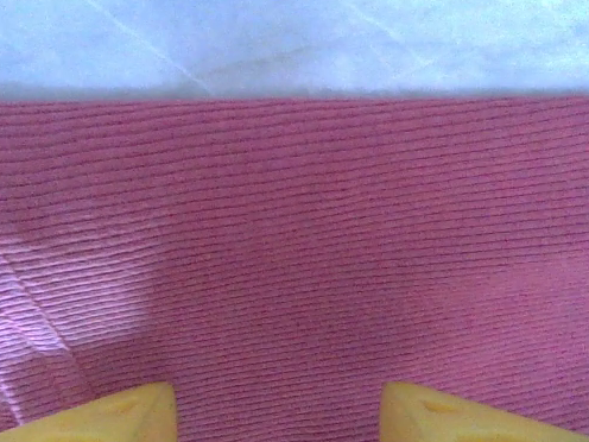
The ribbed cloth at pixel x=277, y=258: lateral and vertical shift needed to align the TCP? In inches, please.
Answer:
0.0 inches to the left and 1.1 inches up, then it's aligned.
How much further along its pointing direction must the tool tip go to reach the level of the ribbed cloth at pixel x=277, y=258? In inches, please.
Answer:
It's 0.5 inches.
